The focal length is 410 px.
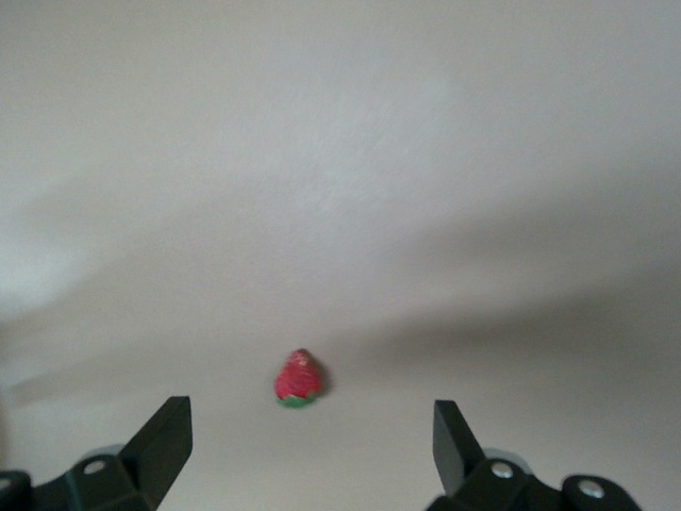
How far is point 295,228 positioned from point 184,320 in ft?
0.38

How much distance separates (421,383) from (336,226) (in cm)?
11.9

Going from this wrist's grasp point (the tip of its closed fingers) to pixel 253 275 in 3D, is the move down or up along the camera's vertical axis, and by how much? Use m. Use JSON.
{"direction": "up", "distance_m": 0.047}

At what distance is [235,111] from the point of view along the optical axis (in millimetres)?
277

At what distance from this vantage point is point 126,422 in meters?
0.34

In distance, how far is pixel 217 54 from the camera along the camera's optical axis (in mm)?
274

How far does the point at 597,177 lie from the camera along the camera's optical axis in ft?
0.75

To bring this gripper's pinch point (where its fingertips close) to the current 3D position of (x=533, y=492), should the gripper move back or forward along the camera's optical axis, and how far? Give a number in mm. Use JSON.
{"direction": "back", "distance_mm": 64}

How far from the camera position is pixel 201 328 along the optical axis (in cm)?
31.1

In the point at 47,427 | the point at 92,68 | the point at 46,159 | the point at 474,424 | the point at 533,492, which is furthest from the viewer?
the point at 47,427

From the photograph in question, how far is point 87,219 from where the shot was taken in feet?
1.06

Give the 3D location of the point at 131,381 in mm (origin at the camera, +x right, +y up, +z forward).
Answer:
(-174, -102, 336)

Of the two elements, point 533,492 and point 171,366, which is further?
point 171,366

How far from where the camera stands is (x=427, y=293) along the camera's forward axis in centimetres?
26.4

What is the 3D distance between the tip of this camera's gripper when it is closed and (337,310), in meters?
0.12

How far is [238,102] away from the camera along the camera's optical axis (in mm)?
275

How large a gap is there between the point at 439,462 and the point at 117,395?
1.002ft

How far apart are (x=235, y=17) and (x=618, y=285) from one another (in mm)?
289

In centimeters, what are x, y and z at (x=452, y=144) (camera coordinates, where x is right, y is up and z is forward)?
(6.6, 6.8, 24.6)

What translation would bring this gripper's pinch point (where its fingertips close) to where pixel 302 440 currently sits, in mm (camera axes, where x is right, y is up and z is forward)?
(-19, -76, 140)

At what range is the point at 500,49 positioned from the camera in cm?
23.2

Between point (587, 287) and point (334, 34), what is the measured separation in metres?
0.22

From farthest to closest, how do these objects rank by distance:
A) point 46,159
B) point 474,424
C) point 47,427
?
point 47,427 → point 46,159 → point 474,424

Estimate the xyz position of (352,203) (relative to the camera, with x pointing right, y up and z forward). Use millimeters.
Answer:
(6, 34, 267)

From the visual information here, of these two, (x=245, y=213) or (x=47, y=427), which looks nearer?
(x=245, y=213)

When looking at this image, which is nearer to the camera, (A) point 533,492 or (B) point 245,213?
(A) point 533,492
